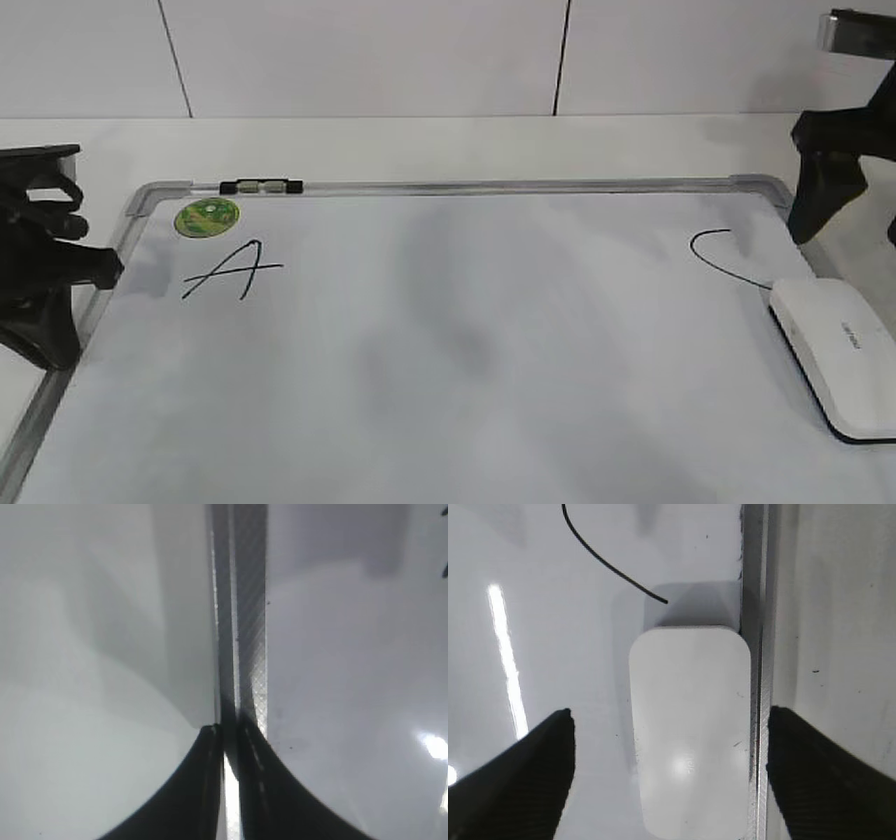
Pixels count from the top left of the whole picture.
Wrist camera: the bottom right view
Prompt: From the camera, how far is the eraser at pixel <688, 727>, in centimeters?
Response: roughly 18.6 cm

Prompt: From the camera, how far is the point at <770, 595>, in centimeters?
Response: roughly 18.6 cm

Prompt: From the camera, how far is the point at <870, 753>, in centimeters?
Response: roughly 22.5 cm

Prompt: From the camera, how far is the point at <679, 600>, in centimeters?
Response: roughly 19.1 cm

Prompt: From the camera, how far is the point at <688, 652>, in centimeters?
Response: roughly 17.4 cm

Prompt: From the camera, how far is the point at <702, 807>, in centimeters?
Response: roughly 20.5 cm

